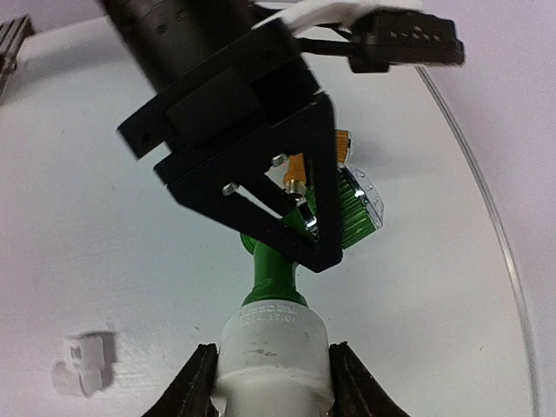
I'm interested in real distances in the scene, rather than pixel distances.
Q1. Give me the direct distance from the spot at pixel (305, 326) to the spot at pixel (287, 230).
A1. about 0.051 m

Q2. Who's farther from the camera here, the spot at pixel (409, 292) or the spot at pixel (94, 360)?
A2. the spot at pixel (409, 292)

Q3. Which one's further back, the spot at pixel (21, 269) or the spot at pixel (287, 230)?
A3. the spot at pixel (21, 269)

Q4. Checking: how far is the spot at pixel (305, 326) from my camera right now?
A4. about 0.088 m

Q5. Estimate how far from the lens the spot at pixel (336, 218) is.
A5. about 0.124 m

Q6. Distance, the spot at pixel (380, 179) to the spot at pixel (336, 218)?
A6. about 0.254 m

